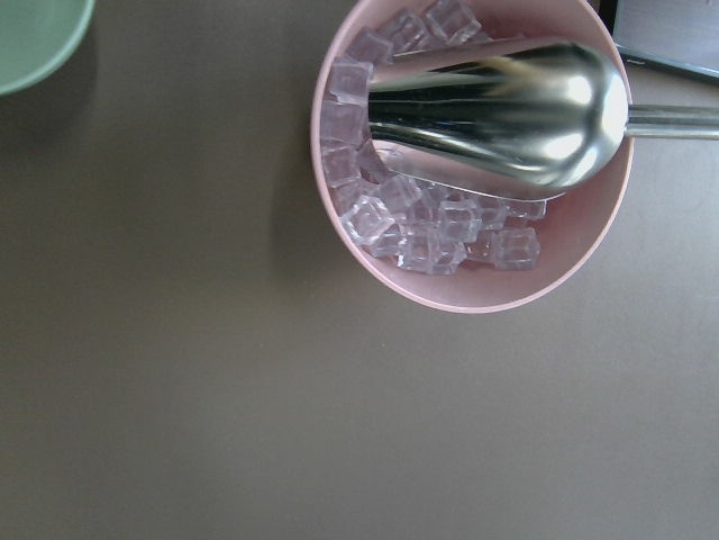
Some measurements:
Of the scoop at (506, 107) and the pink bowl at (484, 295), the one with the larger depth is the pink bowl.
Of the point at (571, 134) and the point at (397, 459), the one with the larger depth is the point at (397, 459).
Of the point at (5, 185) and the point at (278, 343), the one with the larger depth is the point at (278, 343).
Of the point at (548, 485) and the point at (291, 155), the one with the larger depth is the point at (548, 485).
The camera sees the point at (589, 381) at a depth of 0.467 m.
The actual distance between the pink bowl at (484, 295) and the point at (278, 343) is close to 0.150 m.
